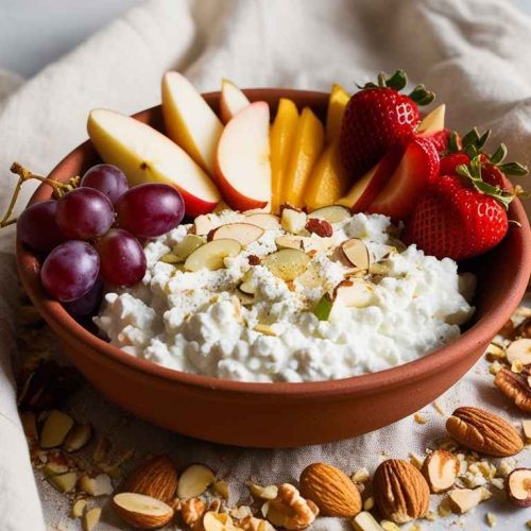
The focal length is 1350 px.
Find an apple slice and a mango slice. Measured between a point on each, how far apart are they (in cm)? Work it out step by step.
Apple slice: at (151, 158), depth ≈ 47.9 cm
Mango slice: at (281, 148), depth ≈ 50.2 cm
Gap in the image plane ≈ 4.7 cm
Depth gap = 50.2 − 47.9 = 2.3 cm
Total distance = √(gap in the image plane² + depth gap²) = √(4.7² + 2.3²) = 5.2 cm
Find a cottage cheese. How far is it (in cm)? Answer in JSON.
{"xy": [286, 310], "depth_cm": 41.9}
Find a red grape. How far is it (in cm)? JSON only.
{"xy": [150, 209], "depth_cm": 43.8}
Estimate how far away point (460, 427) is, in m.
0.442
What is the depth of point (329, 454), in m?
0.440
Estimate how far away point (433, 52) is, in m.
0.585
